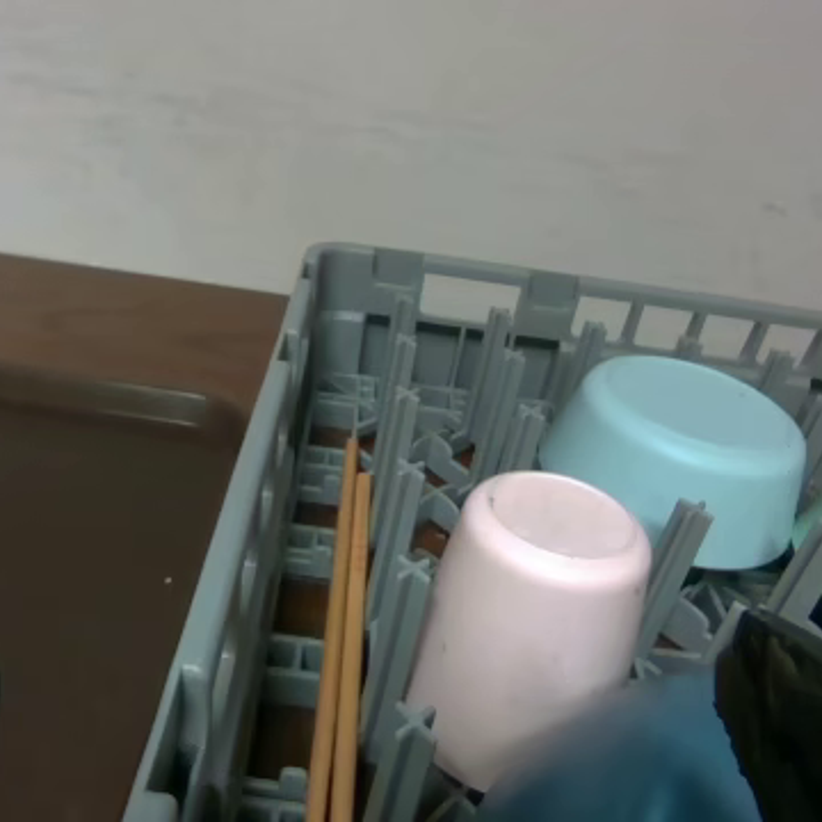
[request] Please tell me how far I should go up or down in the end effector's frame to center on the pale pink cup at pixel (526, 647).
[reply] It's 0.078 metres down in the gripper's frame.
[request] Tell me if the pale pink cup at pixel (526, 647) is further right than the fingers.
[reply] Yes
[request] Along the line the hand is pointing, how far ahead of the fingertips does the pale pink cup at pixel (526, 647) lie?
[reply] 0.091 metres along the approach axis.
